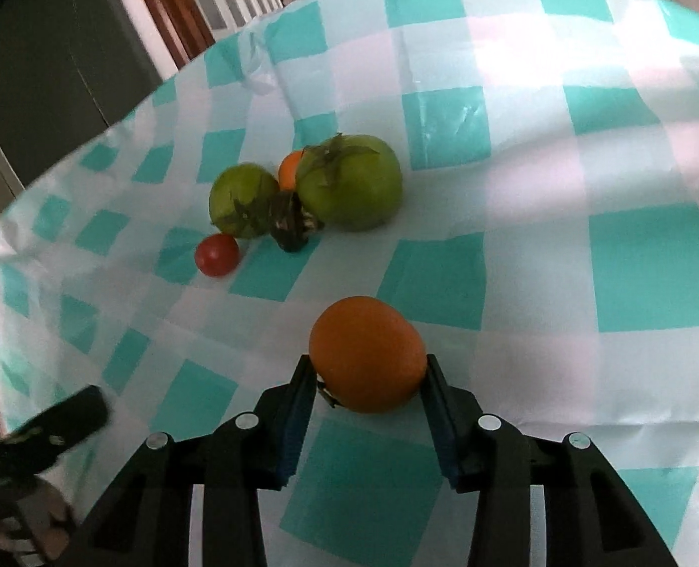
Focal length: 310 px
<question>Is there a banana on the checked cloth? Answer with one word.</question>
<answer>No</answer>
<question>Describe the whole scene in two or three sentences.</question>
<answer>A black two-fingered gripper is closed around a round orange fruit above a table with a teal and white checked cover. Behind it is a small cluster of produce, including two green fruits, a small red one, a dark one and a partly hidden orange one. A dark surface and some brown wood show in the upper left corner.</answer>
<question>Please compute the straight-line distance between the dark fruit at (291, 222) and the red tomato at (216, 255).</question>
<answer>about 0.065 m</answer>
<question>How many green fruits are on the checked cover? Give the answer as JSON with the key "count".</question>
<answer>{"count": 2}</answer>
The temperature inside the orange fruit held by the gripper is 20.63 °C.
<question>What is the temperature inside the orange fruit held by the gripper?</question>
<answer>The temperature inside the orange fruit is 20.63 °C.</answer>
